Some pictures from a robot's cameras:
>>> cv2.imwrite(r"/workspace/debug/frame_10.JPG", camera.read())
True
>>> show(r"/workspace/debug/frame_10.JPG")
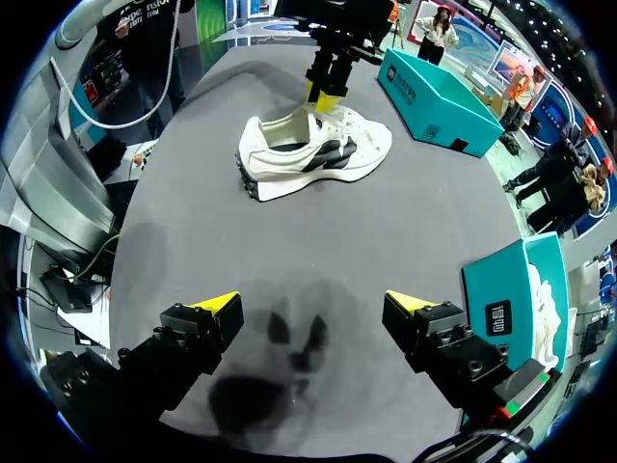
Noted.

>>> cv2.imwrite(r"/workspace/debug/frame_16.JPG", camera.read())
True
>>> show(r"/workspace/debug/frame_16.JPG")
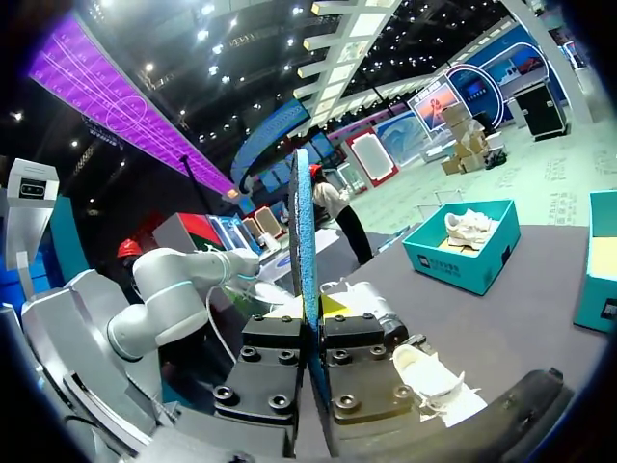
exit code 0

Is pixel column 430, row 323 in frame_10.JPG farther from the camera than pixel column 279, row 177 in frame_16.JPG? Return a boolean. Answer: False
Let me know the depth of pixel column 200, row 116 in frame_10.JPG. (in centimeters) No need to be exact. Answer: 40
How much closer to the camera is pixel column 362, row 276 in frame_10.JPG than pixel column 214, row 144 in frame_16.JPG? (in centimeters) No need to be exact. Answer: 736
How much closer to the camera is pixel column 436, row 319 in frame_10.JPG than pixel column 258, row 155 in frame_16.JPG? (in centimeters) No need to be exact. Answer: 779
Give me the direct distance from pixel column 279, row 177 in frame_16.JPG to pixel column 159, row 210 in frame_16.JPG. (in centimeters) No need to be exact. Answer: 486
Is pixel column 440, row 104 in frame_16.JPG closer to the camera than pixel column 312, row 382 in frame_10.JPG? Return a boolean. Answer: False
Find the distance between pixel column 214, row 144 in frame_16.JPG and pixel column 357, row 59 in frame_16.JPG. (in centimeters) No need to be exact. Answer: 695
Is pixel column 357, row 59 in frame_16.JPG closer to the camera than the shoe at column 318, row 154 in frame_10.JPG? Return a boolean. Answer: False
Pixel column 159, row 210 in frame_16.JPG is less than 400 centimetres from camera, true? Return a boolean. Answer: False
